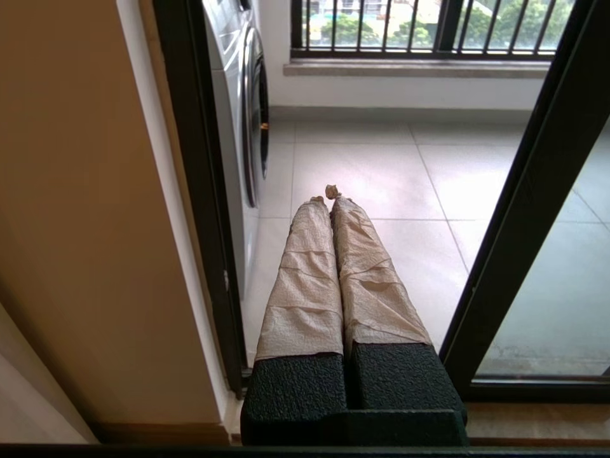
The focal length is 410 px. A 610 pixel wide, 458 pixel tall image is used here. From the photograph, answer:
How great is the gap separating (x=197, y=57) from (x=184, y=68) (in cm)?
2.0

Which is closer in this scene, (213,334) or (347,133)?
(213,334)

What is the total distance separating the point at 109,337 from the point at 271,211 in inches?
39.14

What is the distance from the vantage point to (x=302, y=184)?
1.69 metres

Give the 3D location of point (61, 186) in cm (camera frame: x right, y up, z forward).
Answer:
(-27.0, 4.7, 44.7)

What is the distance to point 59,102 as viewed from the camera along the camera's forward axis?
39.2cm

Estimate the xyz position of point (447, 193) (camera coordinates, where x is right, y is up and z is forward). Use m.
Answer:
(0.560, 0.138, 1.646)

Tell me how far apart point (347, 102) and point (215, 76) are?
132.7 centimetres

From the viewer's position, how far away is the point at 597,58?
50.3 centimetres

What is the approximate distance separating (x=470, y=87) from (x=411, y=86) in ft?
0.90

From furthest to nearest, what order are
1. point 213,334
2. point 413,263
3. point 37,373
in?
point 413,263
point 213,334
point 37,373

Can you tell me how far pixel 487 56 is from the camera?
1.94 m

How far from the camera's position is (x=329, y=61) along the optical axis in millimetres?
1921

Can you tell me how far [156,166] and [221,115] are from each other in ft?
1.36

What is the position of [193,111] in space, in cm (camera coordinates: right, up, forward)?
(-13.6, 14.3, 49.9)

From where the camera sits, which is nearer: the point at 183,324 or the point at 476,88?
the point at 183,324

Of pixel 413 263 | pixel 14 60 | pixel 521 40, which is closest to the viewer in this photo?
pixel 14 60

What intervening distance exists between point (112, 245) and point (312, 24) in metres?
1.71

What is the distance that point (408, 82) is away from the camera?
1934mm

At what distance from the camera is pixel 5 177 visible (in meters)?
0.43

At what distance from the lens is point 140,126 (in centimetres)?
41.8

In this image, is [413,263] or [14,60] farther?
[413,263]

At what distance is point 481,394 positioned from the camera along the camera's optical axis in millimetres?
998
